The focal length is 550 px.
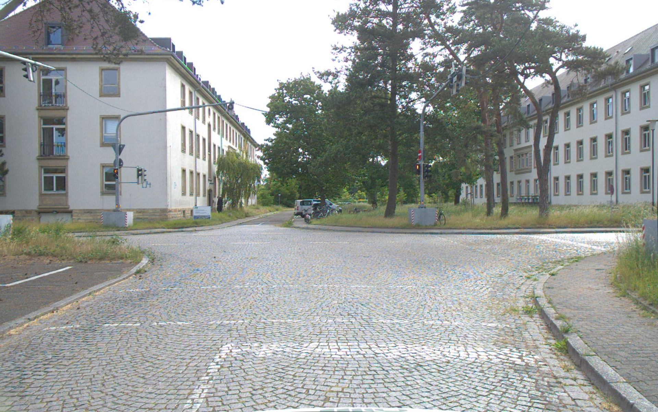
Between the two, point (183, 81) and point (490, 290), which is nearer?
point (490, 290)

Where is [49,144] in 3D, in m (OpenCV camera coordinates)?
(-22.24, -4.33, 43.18)

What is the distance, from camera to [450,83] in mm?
25361

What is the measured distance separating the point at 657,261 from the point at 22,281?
11.4m

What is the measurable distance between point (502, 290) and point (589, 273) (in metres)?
2.80

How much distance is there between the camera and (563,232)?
89.2 ft

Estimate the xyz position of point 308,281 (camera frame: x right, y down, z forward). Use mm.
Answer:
(-500, 1436, 10605)

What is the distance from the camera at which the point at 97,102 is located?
4141 cm

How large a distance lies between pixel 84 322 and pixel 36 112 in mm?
39510

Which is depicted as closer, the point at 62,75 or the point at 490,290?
the point at 490,290

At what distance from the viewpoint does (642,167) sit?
48.9 m

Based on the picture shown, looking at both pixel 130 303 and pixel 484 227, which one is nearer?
pixel 130 303

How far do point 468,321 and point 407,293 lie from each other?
2121 millimetres

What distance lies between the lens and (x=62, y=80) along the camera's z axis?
41.5 meters

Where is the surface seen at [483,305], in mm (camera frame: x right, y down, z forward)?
(2259, 1485, 8391)

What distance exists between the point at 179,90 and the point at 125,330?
41417 mm

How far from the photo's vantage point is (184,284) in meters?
10.6

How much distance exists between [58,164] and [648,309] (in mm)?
42188

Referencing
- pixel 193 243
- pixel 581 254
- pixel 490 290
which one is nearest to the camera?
pixel 490 290

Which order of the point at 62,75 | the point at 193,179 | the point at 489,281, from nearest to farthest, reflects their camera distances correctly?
the point at 489,281 → the point at 62,75 → the point at 193,179

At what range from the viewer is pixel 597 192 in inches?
2228

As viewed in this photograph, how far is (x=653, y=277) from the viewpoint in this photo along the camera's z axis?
328 inches

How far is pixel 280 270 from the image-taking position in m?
12.3
